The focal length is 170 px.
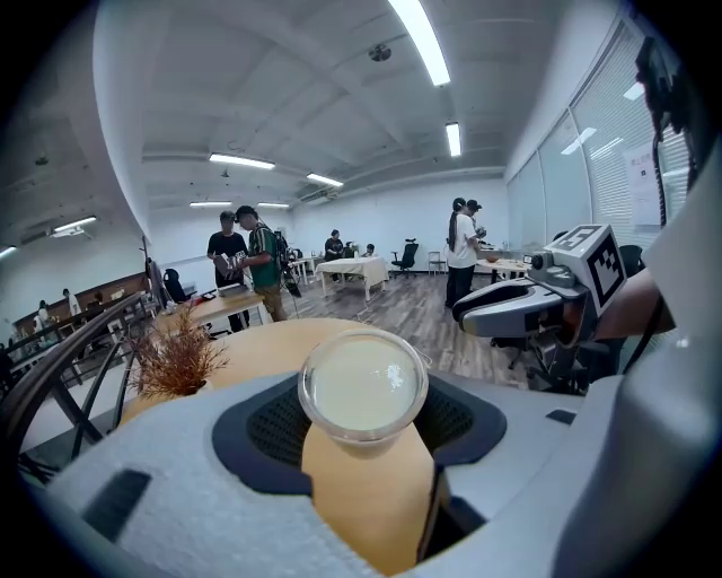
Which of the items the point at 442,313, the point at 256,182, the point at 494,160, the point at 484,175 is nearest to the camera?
the point at 442,313

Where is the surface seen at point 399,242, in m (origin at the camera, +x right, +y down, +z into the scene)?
(1.215, -1.377, 5.071)

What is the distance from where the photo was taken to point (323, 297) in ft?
12.31

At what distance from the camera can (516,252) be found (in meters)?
2.92

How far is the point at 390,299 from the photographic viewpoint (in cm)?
316.4

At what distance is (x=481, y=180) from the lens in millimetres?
3497

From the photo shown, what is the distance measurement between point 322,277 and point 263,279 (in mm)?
1970

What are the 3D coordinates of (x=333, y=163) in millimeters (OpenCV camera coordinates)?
(-771, -3538, 4211)

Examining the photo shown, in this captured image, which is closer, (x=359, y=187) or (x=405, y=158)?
(x=405, y=158)

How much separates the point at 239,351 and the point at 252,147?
429.4 centimetres

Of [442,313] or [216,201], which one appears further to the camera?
[216,201]

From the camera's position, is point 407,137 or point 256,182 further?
point 256,182

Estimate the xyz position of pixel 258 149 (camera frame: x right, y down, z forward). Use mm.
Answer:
(-2243, -3040, 2823)

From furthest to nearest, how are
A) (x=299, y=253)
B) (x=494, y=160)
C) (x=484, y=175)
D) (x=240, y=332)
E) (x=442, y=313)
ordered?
(x=299, y=253)
(x=484, y=175)
(x=494, y=160)
(x=442, y=313)
(x=240, y=332)

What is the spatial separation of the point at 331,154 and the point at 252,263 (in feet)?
12.37

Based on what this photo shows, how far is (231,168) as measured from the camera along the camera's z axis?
3118 mm

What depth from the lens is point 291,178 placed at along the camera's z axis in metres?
4.63

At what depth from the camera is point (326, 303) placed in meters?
3.40

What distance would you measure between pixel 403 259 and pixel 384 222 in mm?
1389

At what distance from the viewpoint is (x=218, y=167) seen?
283.5 cm

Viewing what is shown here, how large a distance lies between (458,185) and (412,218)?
1.59 meters

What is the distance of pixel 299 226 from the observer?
706.9 centimetres

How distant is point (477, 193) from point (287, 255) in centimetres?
480.8
